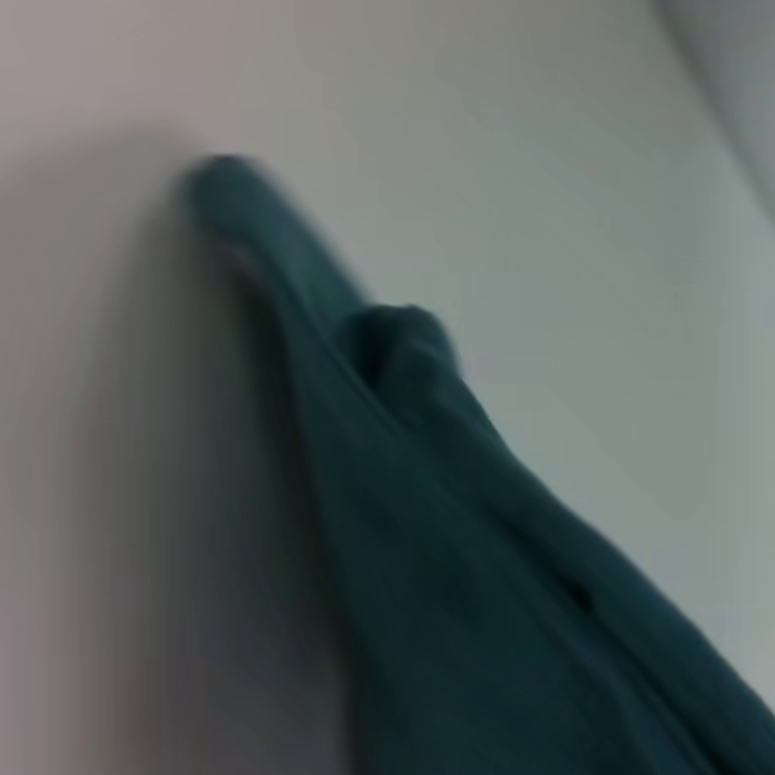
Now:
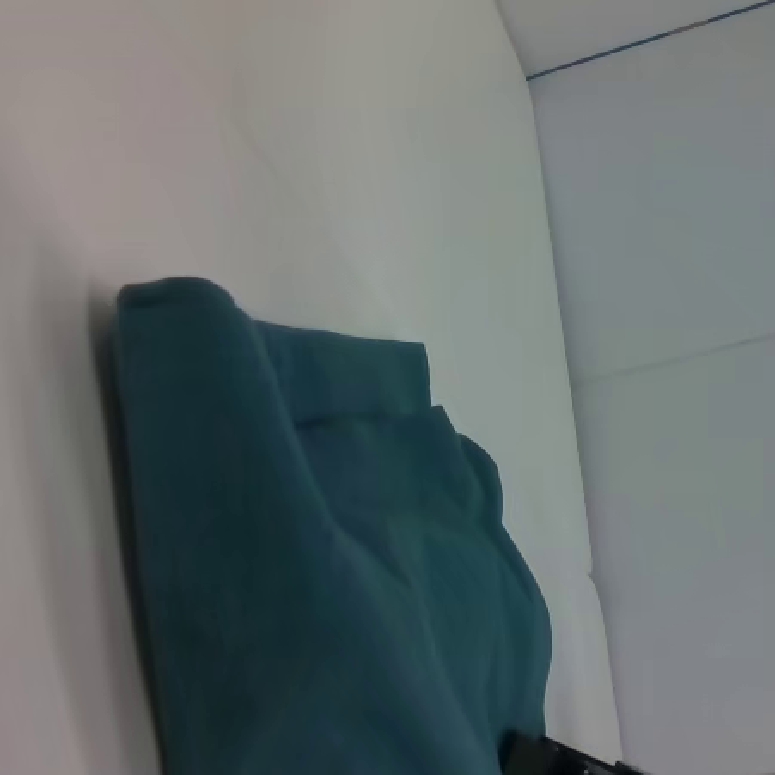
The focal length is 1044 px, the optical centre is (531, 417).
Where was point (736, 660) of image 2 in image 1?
out of view
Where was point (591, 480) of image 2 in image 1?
out of view
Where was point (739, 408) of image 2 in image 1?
out of view
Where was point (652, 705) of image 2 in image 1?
out of view
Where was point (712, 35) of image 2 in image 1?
out of view
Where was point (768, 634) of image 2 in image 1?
out of view
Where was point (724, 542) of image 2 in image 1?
out of view
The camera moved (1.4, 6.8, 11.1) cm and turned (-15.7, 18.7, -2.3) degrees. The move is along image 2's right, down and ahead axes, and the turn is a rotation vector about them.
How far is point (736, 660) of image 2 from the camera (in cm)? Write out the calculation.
Same point in image 1: out of view, so can't triangulate
Estimated depth ≈ 82.4 cm
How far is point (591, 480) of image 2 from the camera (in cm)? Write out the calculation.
Same point in image 1: out of view, so can't triangulate
Estimated depth ≈ 93.0 cm
